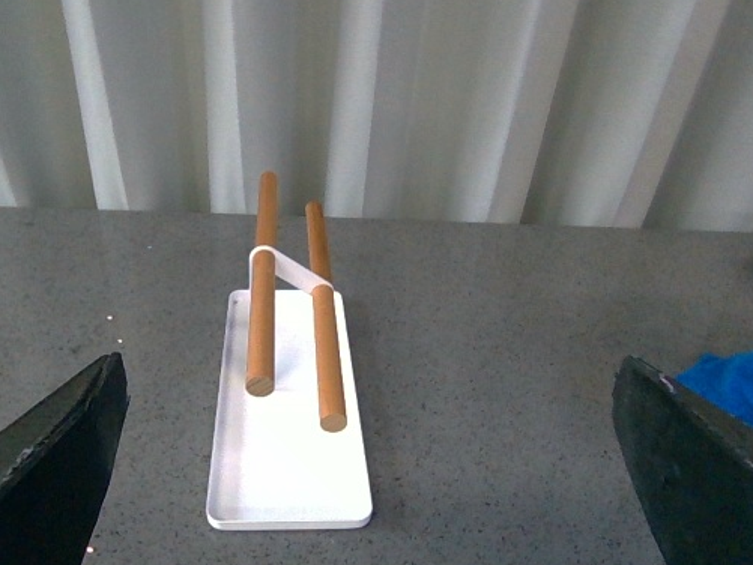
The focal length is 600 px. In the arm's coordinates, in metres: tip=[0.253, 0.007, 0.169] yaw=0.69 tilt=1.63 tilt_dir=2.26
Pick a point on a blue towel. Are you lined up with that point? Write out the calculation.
Blue towel: at (749, 383)
Spot straight below the gripper: below the picture
Gap right in the picture ≈ 0.263 m
Gap up in the picture ≈ 0.206 m
Picture right, in the arm's axes = (cos(yaw), sin(yaw)) = (cos(0.69), sin(0.69)) = (0.771, 0.637)
Picture up, in the arm's axes = (-sin(yaw), cos(yaw)) = (-0.637, 0.771)
Move = gap right × picture right + gap up × picture up = 0.263 × (0.771, 0.637) + 0.206 × (-0.637, 0.771) = (0.072, 0.326) m
Goal = tip + move = (0.253, 0.007) + (0.072, 0.326) = (0.325, 0.333) m
Distance to move = √(0.072² + 0.326²) = 0.334 m
Lined up (within 0.02 m)? 0.334 ≥ 0.02, so no
